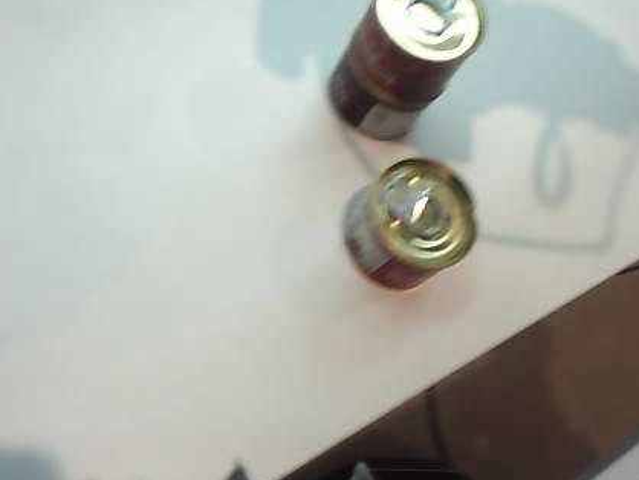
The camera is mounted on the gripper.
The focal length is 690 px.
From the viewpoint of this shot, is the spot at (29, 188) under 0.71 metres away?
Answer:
yes
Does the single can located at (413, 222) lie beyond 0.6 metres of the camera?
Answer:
no
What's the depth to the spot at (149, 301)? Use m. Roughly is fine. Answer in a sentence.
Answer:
The spot at (149, 301) has a depth from the camera of 0.30 metres.
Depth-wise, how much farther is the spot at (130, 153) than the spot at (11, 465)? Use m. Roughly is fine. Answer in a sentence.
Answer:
The depth gap between the spot at (11, 465) and the farther spot at (130, 153) is 0.05 metres.
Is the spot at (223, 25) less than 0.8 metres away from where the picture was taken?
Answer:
yes
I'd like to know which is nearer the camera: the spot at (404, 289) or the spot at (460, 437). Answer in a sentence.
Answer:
From the camera's viewpoint, the closer of the spot at (404, 289) and the spot at (460, 437) is the spot at (404, 289).
